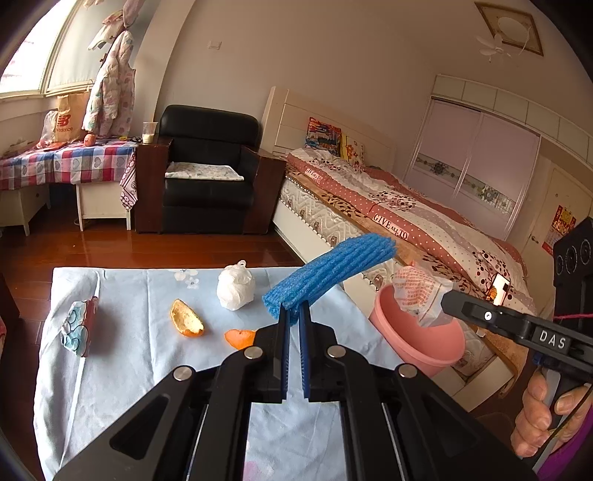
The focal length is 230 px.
- How far do you reckon the point at 245,108 is from the point at 414,240 (centimeters)?
- Roughly 171.9 cm
- Please estimate how far the point at 404,359 lies from the point at 404,360. Answer in centimeters.
- Roughly 0.3 cm
- Which is the more faraway one, the point at 414,240 or the point at 404,360?
- The point at 414,240
